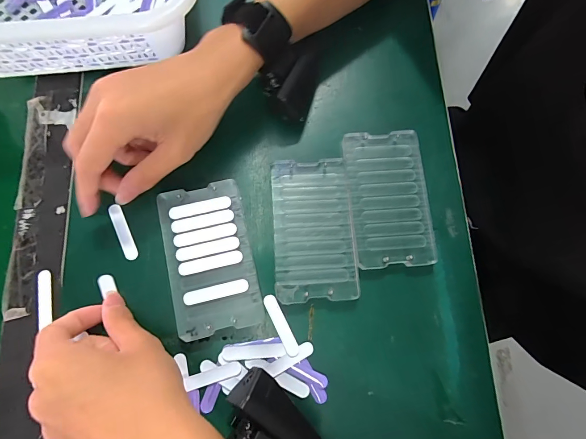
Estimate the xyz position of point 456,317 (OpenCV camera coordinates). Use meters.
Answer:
(0.140, 0.084, 0.285)

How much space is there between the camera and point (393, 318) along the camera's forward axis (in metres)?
0.28

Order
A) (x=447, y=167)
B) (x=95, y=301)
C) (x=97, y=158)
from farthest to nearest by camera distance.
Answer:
(x=447, y=167)
(x=95, y=301)
(x=97, y=158)

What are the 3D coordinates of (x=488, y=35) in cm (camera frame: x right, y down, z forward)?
(64.3, -60.6, 109.5)

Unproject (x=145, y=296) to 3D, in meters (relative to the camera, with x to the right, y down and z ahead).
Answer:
(-0.121, 0.063, 0.273)

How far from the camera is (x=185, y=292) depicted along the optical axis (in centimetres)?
26.4

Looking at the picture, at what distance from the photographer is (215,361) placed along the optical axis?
0.867 ft

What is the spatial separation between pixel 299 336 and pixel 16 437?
221mm

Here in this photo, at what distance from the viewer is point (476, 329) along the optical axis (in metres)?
0.28

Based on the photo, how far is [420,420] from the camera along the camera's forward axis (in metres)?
0.26

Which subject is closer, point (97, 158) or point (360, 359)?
point (97, 158)

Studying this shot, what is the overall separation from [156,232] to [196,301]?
0.07 metres

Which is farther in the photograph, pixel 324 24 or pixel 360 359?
pixel 324 24

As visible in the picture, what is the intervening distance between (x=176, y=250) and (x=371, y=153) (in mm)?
190

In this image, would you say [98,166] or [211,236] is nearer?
[98,166]

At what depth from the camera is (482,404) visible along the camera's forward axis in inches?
10.67

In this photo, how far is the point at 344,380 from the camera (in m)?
0.27

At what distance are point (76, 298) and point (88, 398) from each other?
110 mm

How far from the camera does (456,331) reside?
11.11 inches

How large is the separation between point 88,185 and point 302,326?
195 mm

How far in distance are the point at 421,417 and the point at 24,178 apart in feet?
1.28

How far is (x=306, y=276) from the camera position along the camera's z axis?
0.27 metres

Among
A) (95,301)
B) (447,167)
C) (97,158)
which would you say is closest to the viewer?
(97,158)
